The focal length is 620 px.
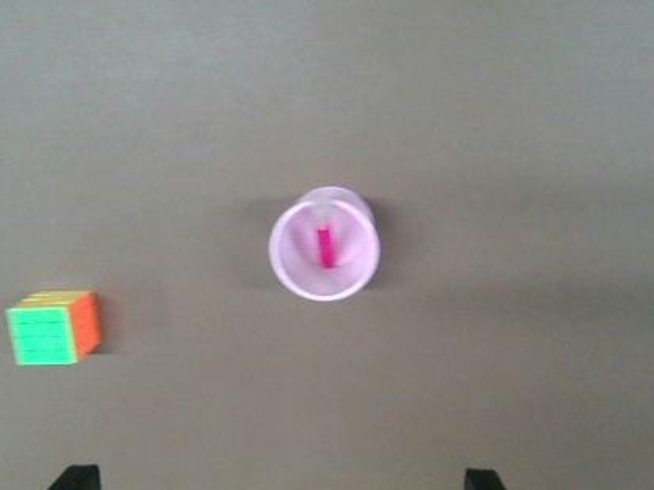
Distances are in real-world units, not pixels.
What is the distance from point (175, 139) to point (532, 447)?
0.494 metres

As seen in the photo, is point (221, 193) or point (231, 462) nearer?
point (221, 193)

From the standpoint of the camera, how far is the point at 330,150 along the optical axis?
60.3 centimetres

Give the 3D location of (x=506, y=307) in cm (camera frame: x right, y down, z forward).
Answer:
(18.2, 6.4, 62.5)

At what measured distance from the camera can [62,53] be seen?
597 millimetres

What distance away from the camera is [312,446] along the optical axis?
673 mm

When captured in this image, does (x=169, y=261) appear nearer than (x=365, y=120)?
No

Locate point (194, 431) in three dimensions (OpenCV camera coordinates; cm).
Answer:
(-14.8, 20.9, 67.8)

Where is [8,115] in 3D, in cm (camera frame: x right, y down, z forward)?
(-31.7, -12.9, 61.3)

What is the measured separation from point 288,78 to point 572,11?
0.263 metres

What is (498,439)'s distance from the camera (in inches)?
25.87

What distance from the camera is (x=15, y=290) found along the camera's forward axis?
2.143 feet

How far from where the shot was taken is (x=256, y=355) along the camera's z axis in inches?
25.72

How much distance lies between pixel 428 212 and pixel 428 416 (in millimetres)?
221

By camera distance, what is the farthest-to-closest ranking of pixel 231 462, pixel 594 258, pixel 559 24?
pixel 231 462
pixel 594 258
pixel 559 24

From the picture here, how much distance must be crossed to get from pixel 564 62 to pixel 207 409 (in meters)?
0.503

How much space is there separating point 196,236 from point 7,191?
0.201 metres

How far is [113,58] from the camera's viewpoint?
59.6 cm

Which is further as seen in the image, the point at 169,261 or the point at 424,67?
the point at 169,261

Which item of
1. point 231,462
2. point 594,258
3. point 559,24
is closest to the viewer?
point 559,24

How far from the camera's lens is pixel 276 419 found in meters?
0.669

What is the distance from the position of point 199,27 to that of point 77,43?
0.396 ft

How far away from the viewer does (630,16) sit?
561 mm
